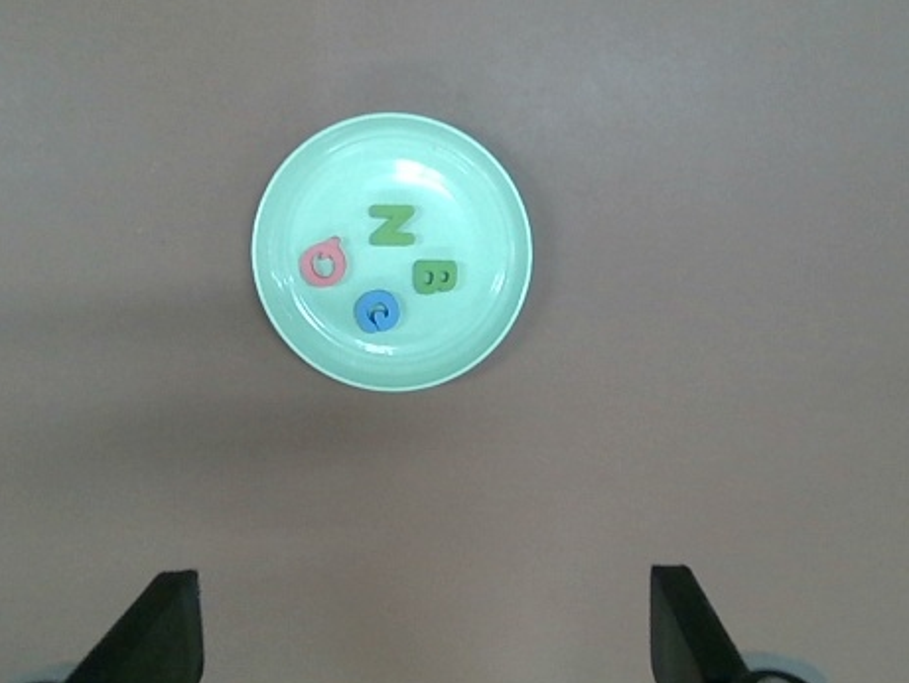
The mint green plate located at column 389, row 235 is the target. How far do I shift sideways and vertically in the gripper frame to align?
49 millimeters to the left, then 62 millimeters up.

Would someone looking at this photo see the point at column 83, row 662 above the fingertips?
No.

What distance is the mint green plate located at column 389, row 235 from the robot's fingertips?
Roughly 414 millimeters.

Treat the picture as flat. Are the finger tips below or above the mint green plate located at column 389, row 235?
Below.

